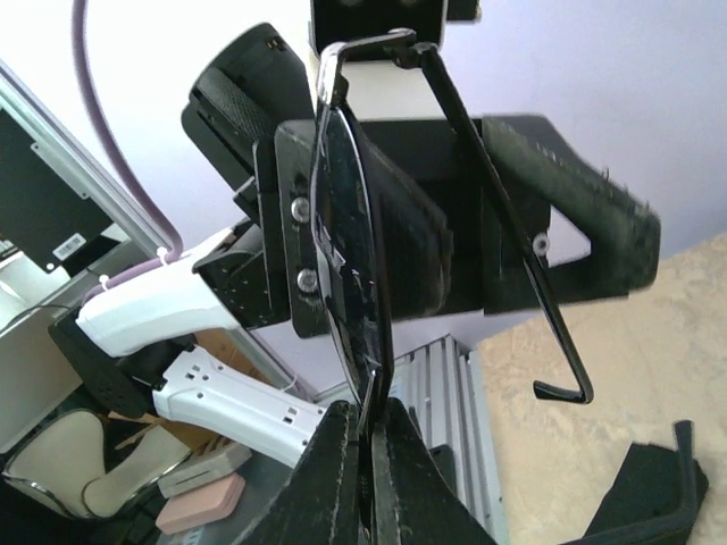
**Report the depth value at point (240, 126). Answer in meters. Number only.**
0.210

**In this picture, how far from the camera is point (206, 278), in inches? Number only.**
11.2

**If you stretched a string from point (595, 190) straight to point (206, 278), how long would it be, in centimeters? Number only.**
24.4

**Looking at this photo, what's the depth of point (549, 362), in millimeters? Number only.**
553

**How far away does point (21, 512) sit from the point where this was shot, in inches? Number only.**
52.9

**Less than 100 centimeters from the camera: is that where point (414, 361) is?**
yep

